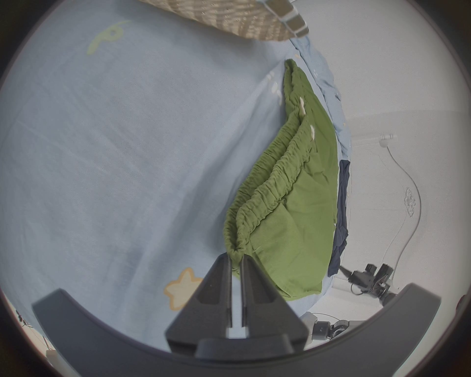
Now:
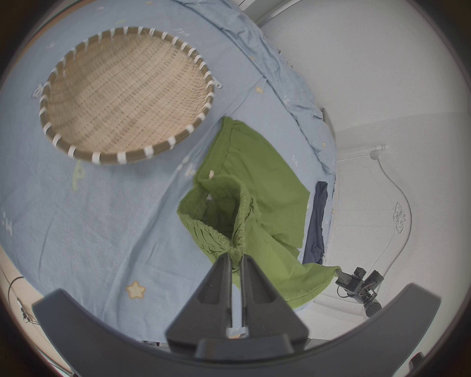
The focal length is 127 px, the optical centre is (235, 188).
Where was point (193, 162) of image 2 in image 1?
[277, 82]
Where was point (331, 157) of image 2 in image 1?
[348, 139]
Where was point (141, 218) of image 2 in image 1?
[218, 123]
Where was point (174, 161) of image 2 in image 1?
[257, 72]
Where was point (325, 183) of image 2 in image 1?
[348, 162]
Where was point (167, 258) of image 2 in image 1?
hidden
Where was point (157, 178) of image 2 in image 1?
[241, 79]
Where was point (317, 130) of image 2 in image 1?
[339, 109]
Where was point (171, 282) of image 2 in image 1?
hidden
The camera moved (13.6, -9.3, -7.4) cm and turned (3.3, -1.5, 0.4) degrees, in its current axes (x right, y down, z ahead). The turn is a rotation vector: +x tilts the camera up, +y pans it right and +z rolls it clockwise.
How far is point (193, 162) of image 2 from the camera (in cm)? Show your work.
In image 1: (277, 82)
Lens distortion: too large to triangulate
Depth ≈ 22.6 cm
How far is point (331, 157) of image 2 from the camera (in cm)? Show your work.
In image 1: (348, 139)
Lens distortion: too large to triangulate
Depth ≈ 73.8 cm
